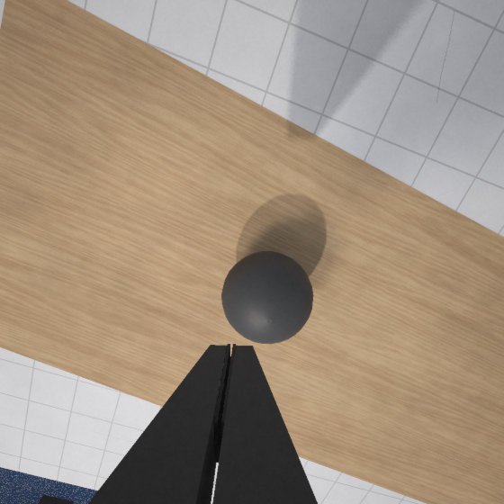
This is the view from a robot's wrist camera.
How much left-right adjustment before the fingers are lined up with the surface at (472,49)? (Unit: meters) That's 0.131 m right.
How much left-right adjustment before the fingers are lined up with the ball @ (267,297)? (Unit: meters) That's 0.015 m right.
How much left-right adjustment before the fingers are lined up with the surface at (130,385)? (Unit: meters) That's 0.098 m left.
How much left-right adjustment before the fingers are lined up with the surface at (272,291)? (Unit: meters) That's 0.017 m right.
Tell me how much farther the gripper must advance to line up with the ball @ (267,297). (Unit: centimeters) It's 5.0 cm.
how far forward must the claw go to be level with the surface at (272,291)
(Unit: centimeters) 5.1 cm in the pointing direction.
